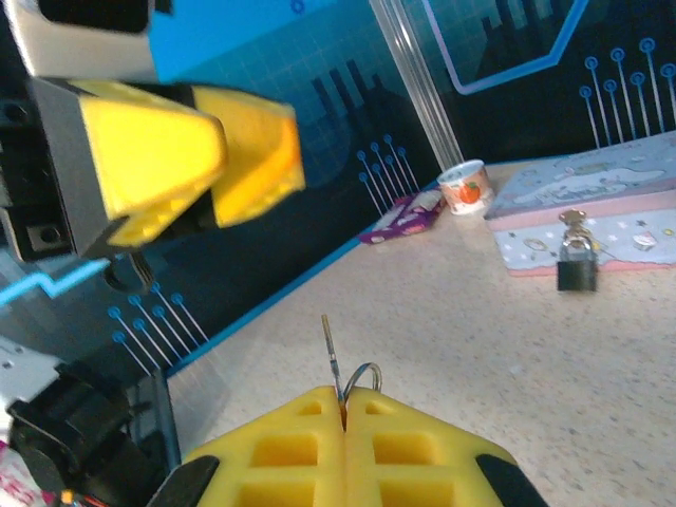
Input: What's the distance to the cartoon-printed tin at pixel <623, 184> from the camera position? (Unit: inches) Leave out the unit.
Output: 14.1
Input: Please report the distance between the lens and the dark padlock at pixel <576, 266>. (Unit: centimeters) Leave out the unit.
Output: 37.4
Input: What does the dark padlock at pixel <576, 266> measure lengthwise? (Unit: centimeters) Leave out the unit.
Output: 5.0
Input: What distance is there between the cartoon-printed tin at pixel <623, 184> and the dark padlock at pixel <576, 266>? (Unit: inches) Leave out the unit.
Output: 3.2
